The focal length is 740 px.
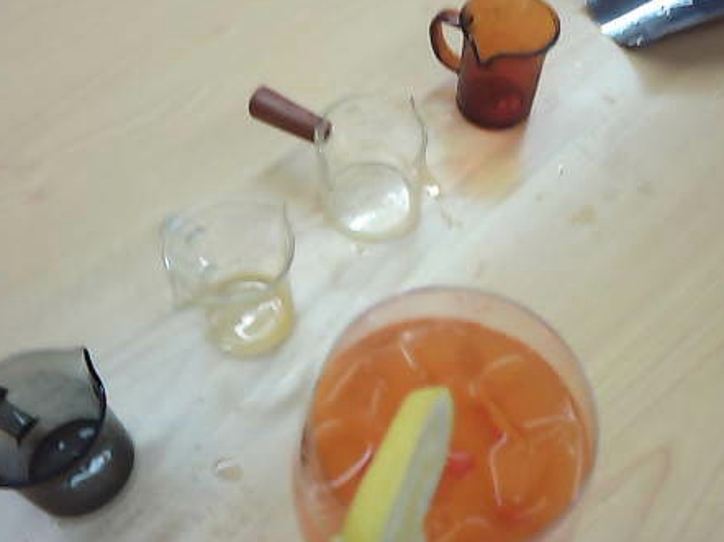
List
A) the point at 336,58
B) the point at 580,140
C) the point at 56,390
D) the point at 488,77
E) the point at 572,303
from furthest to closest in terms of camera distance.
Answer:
the point at 336,58
the point at 580,140
the point at 488,77
the point at 572,303
the point at 56,390

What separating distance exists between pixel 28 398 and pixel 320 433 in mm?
217

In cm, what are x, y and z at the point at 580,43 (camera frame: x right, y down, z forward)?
(15.3, -15.9, 52.1)

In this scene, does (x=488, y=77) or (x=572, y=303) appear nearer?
(x=572, y=303)

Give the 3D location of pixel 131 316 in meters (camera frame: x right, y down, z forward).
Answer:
(-0.121, 0.025, 0.403)

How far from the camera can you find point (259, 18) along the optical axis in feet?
1.739

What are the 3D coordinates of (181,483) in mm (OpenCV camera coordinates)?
(-85, 101, 354)

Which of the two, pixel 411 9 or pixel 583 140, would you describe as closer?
pixel 583 140

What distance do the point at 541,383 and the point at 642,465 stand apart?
0.686 ft

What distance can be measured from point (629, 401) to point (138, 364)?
0.254 meters

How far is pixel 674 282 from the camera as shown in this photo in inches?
16.33

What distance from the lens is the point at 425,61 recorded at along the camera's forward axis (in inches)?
20.07

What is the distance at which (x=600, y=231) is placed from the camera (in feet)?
1.423

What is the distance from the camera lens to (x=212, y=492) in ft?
1.152

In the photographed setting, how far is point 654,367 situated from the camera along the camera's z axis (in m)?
0.385

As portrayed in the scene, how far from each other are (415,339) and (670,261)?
0.291 m

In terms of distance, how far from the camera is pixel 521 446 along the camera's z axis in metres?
0.176

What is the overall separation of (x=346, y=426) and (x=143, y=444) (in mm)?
218

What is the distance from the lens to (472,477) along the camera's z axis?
17.4cm

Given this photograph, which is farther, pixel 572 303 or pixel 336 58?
pixel 336 58

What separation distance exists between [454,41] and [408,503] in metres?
0.444

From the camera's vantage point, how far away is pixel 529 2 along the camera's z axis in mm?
451

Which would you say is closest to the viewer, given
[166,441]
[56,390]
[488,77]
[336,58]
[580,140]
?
[56,390]
